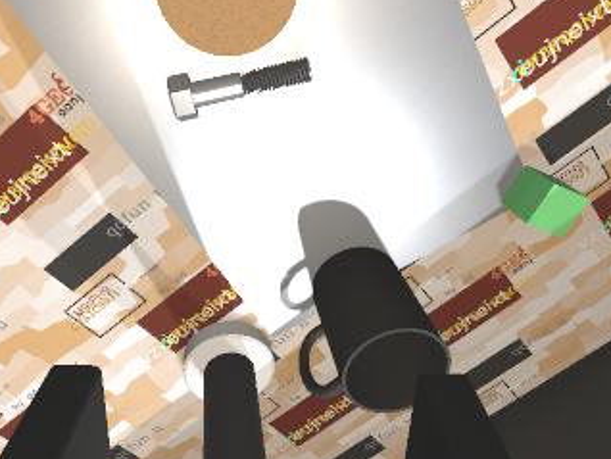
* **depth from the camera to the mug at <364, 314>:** 404 mm.
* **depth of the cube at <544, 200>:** 439 mm.
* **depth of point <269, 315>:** 499 mm.
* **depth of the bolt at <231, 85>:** 351 mm.
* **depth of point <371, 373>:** 458 mm.
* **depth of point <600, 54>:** 427 mm.
